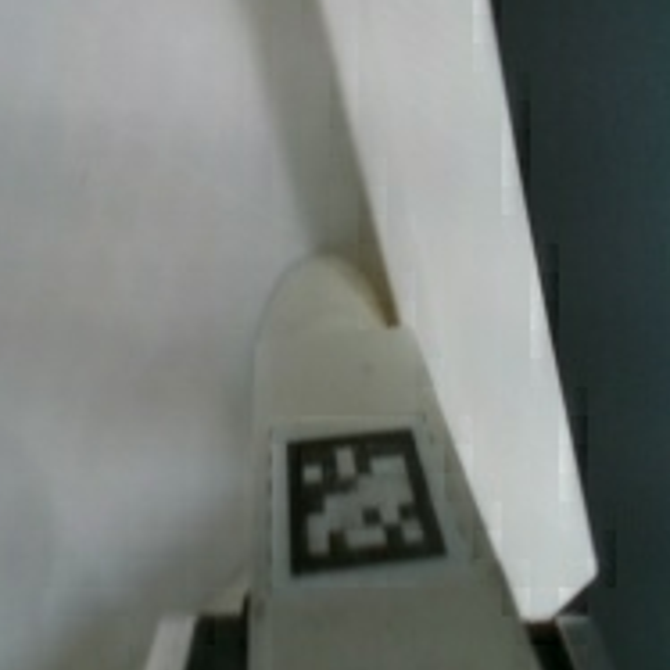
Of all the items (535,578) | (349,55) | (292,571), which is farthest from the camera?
(535,578)

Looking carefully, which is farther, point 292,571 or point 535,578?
point 535,578

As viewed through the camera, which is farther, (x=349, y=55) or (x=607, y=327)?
(x=607, y=327)

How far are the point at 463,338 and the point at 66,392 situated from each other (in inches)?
3.70

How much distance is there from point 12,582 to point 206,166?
7.9 centimetres

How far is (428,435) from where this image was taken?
3.28 inches

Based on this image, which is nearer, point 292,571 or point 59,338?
point 292,571

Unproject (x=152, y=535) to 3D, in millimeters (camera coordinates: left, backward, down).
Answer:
(47, -146, 29)

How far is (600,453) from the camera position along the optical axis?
0.16 m

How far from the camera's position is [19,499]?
14.1cm

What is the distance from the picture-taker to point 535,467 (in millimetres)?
123

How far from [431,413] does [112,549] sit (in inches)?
3.78

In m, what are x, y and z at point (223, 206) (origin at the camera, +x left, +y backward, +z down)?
(0.026, -0.132, -0.017)

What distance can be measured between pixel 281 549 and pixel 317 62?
7.6 centimetres

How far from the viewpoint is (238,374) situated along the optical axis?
0.459 ft

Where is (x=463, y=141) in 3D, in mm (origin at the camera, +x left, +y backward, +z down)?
(-25, -108, -21)

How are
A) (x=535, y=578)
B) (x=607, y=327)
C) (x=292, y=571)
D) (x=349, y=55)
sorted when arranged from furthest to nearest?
(x=607, y=327) → (x=535, y=578) → (x=349, y=55) → (x=292, y=571)

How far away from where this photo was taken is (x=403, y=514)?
2.89 inches

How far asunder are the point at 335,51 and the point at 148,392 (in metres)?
0.07

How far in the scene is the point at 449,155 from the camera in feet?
0.36

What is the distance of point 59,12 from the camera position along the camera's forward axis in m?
0.12

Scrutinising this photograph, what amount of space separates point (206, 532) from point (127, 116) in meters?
0.06

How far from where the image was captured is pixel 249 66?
0.415 feet
